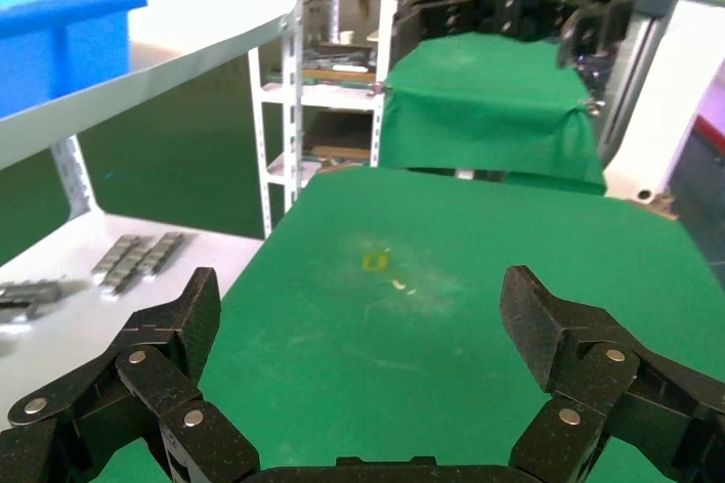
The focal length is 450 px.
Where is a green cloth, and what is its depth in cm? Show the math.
Location: (484, 112)
Edges: (390, 94), (589, 120)
Size in the image = sqrt((589 - 390)^2 + (120 - 94)^2) = 201 px
Physical size ≈ 66.9 cm
Depth = focal length * physical size / size in the image = 450 * 66.9 / 201 = 149.8 cm
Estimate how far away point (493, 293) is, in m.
0.603
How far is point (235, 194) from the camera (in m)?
2.729
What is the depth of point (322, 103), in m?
1.931
